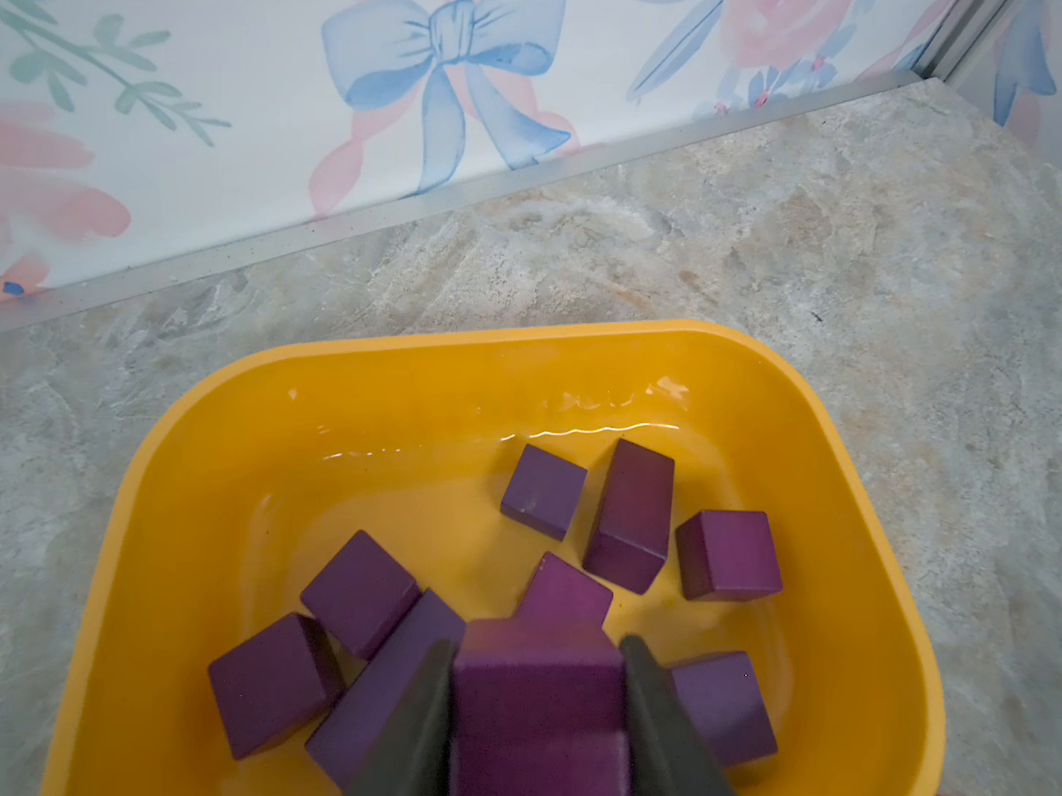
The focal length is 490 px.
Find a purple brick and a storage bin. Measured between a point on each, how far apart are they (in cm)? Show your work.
Purple brick: pixel (539, 683), depth ≈ 7.5 cm
Storage bin: pixel (168, 507), depth ≈ 16.0 cm
Difference across the image ≈ 12.1 cm
Depth difference = 16.0 - 7.5 = 8.5 cm
Distance = sqrt(difference across the image^2 + depth difference^2) = sqrt(12.1^2 + 8.5^2) = 14.8 cm
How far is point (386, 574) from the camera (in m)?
0.18
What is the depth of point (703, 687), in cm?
17.0
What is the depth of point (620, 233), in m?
0.32
